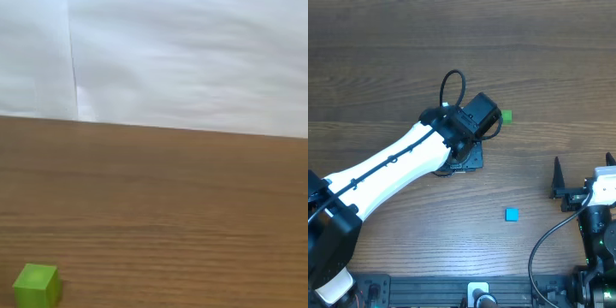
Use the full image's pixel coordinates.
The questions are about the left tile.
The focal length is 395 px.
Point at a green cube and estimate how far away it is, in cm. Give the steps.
Position in the image: (37, 286)
Endpoints: (13, 288), (62, 288)
Size in pixels = 62 - 13 = 49 px
Physical size ≈ 3.7 cm
Distance from the camera = focal length * physical size / size in pixels = 395 * 3.7 / 49 = 29.8 cm
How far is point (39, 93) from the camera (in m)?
0.63
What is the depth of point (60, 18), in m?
0.57
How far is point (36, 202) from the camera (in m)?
0.45
